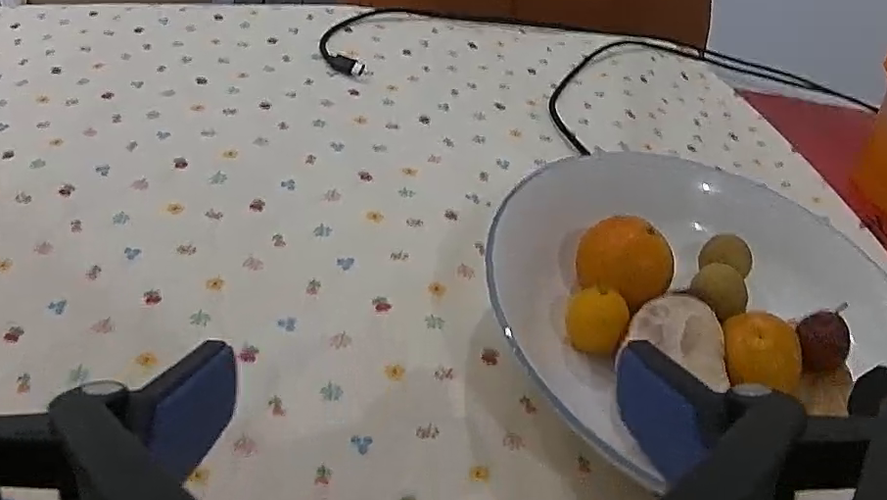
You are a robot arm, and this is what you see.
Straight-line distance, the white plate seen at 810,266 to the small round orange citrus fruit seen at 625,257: 0.115 m.
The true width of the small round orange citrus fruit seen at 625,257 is 0.041 m.
